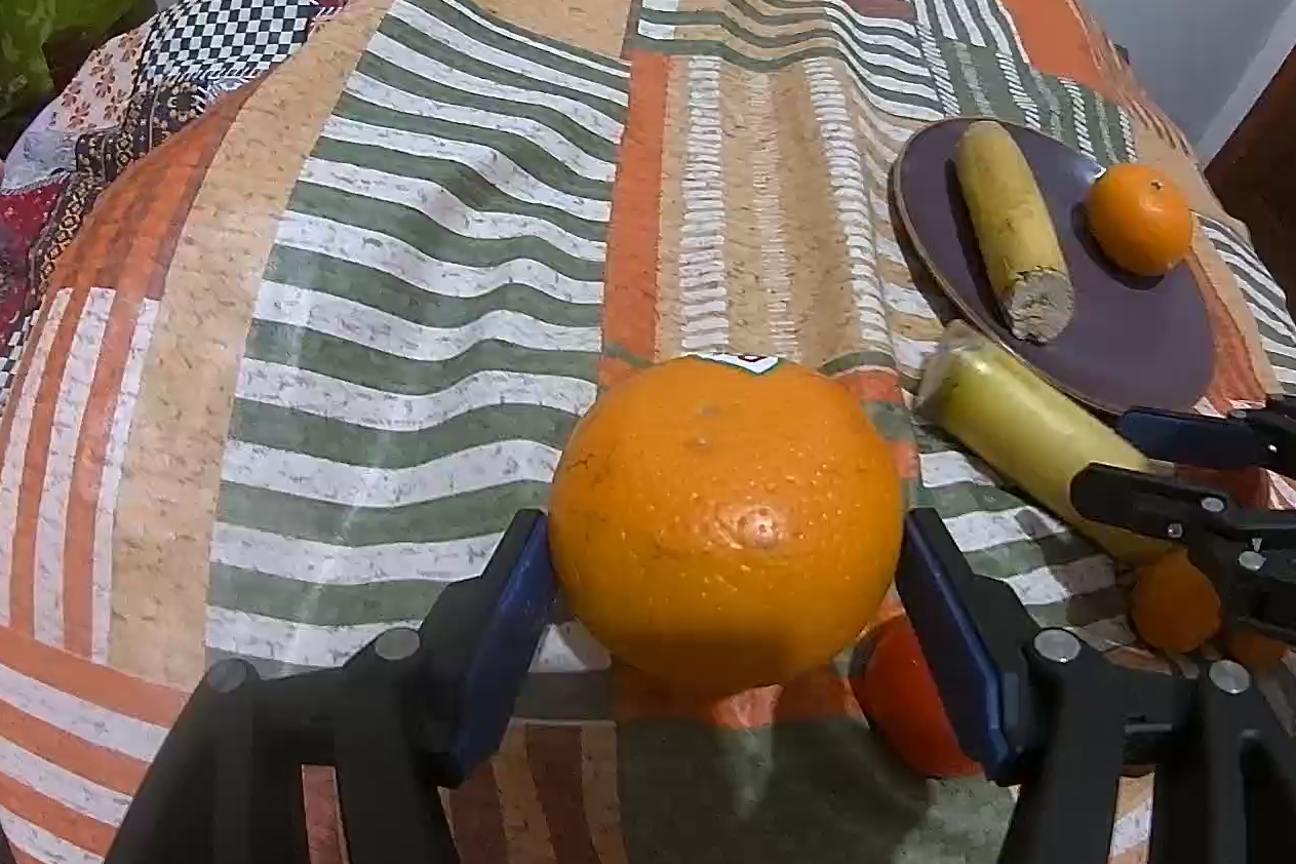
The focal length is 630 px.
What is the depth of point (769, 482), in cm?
9.5
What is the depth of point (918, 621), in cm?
9.6
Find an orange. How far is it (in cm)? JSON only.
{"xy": [725, 503], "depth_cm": 9.3}
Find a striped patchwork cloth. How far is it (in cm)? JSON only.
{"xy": [600, 123], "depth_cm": 26.7}
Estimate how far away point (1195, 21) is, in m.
1.31
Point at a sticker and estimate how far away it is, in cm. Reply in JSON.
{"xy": [759, 364], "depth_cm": 11.4}
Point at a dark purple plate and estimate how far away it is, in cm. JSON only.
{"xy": [1136, 341], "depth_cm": 26.6}
